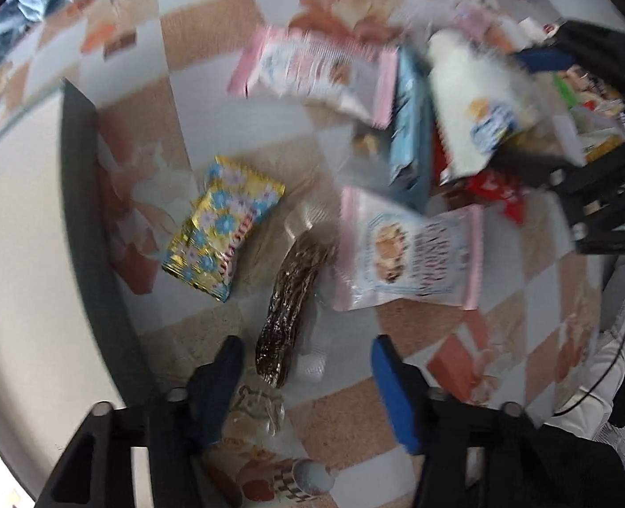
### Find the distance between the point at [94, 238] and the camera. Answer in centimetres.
Depth: 9.6 cm.

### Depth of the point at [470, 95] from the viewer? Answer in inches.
Its depth is about 4.1 in.

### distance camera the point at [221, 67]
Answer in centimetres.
It's roughly 11.7 cm from the lens.

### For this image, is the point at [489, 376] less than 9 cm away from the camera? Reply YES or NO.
NO

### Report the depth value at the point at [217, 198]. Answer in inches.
Close to 4.3 in.

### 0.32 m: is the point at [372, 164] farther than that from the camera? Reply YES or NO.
NO

